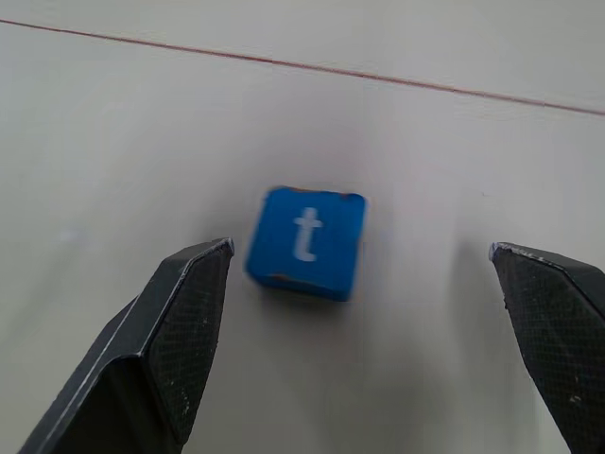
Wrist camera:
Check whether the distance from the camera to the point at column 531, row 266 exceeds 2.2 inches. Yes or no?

Yes.

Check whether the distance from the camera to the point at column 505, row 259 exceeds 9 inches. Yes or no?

No.

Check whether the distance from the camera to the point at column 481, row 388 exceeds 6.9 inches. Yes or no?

No.

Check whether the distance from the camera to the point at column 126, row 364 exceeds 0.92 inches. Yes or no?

Yes.

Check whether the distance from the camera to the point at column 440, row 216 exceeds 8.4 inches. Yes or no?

No.

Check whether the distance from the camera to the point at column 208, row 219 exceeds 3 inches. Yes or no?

Yes.

